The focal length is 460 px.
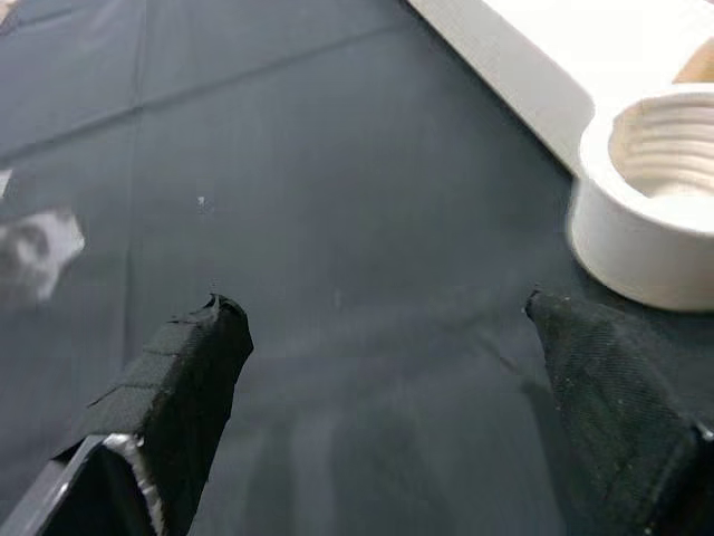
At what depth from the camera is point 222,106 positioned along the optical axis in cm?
24.5

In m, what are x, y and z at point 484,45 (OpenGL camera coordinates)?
(0.057, 0.103, -0.206)

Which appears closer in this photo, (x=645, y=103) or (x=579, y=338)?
(x=579, y=338)

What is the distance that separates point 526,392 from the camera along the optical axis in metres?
0.12

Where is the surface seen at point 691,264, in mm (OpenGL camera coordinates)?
(84, 2, -114)

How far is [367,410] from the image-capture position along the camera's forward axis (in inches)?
5.13

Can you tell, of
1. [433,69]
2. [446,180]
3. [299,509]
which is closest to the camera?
[299,509]

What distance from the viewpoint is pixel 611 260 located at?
0.13 meters

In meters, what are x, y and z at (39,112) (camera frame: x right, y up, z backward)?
(-0.205, 0.101, -0.289)

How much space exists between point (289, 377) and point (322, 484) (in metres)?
0.03

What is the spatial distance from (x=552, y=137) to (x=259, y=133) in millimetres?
134

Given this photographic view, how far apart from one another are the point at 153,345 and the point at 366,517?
0.07 meters

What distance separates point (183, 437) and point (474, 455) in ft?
0.25

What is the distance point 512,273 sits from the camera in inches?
5.75

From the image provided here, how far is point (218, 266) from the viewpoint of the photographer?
17.6 centimetres

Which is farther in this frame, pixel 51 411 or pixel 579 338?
pixel 51 411

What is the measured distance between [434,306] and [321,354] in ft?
0.13

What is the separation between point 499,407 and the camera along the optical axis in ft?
0.40

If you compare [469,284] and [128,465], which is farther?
[469,284]

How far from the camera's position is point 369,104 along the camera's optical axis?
0.711 ft

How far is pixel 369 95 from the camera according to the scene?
0.725 feet

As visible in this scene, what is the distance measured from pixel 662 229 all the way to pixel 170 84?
26.9 cm

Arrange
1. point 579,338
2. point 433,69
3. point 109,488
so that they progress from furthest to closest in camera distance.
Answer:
1. point 433,69
2. point 579,338
3. point 109,488
